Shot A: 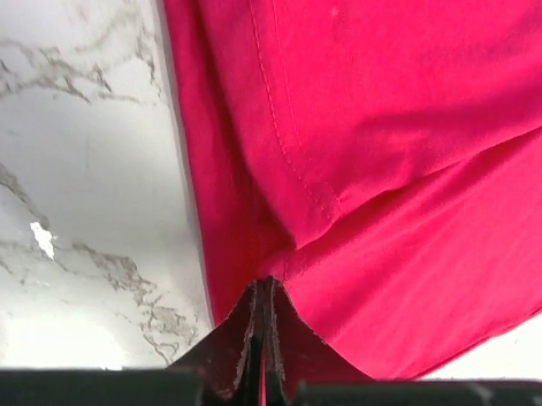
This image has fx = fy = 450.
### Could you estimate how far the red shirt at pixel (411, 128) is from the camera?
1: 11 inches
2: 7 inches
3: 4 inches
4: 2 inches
2

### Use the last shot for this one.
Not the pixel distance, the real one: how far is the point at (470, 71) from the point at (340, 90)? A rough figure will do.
2 inches

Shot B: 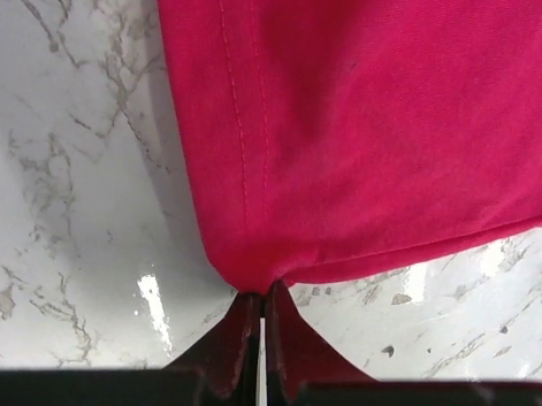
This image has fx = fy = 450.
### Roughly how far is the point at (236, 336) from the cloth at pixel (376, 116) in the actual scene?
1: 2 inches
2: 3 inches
2

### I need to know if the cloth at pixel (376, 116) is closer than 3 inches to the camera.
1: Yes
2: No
2

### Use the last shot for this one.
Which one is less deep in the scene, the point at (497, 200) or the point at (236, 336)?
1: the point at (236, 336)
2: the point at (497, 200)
1

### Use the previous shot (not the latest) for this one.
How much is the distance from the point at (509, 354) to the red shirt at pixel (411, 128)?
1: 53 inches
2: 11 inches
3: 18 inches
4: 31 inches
2

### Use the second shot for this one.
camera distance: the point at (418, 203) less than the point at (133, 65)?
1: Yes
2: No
2

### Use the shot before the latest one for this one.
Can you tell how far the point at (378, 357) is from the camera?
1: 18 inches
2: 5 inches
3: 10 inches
3

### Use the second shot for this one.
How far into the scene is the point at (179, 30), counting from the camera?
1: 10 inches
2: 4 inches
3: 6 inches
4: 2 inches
2

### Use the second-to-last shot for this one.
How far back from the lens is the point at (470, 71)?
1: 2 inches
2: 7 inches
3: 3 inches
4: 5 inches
2

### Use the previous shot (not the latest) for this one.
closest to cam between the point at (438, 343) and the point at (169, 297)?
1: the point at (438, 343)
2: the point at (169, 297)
2

